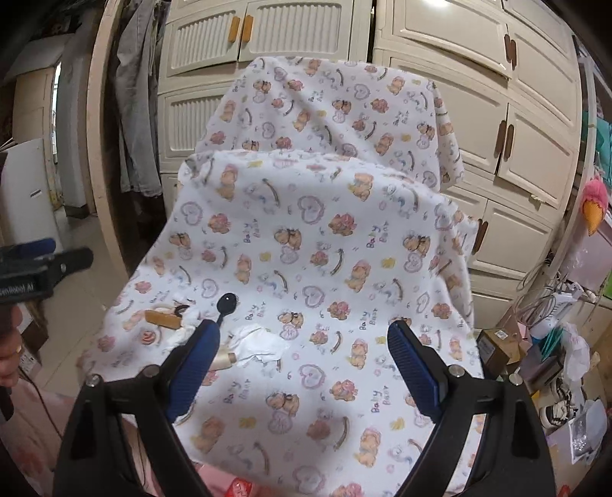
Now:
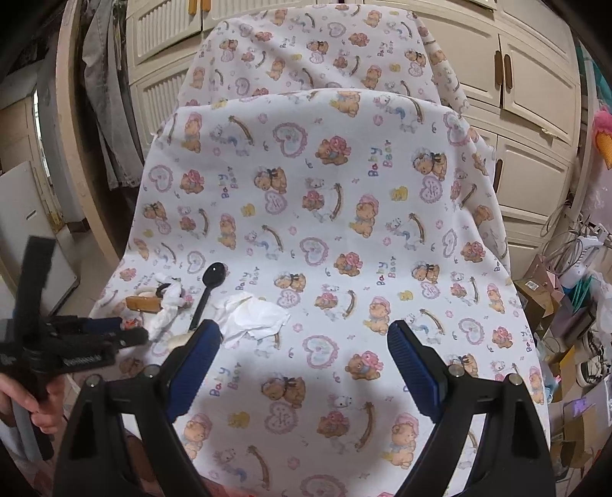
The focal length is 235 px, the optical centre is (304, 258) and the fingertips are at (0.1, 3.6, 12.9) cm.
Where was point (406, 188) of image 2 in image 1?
[394, 260]
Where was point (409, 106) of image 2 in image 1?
[409, 196]
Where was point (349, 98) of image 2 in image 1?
[363, 184]
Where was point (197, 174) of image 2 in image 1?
[226, 218]
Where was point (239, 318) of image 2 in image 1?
[250, 344]
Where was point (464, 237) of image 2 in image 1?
[435, 299]
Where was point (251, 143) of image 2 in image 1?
[277, 205]
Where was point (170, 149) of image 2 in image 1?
[204, 191]
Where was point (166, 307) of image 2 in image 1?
[185, 326]
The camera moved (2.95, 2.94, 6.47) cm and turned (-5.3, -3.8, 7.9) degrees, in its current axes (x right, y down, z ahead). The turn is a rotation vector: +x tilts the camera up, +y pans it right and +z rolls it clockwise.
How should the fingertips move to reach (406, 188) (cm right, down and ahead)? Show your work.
In image 1: (394, 260)
Lens distortion: too large to triangulate
Depth by eye ~ 21.5 cm
Right of the camera ~ 10.4 cm
Down from the camera ~ -7.1 cm
From the fingertips = (right, down, depth) - fingertips = (10.4, -7.1, 21.5) - (0.1, 3.6, 12.9) = (10.3, -10.7, 8.6) cm
Between the fingers? no
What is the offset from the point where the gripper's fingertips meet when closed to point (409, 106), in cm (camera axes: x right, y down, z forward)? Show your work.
In image 1: (409, 196)
Lens distortion: too large to triangulate
Depth by eye ~ 16.8 cm
Right of the camera ~ 9.8 cm
Down from the camera ~ -14.1 cm
From the fingertips = (right, down, depth) - fingertips = (9.8, -14.1, 16.8) - (0.1, 3.6, 12.9) = (9.7, -17.7, 3.9) cm
Between the fingers? no
